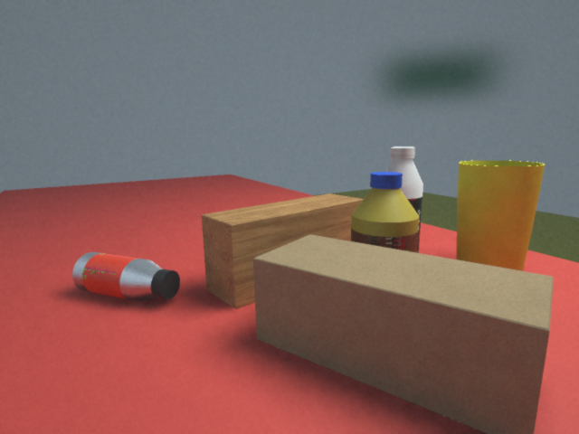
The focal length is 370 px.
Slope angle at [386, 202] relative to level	54 degrees
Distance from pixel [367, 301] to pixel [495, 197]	247mm
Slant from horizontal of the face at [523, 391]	90 degrees
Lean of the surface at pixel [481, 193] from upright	3 degrees
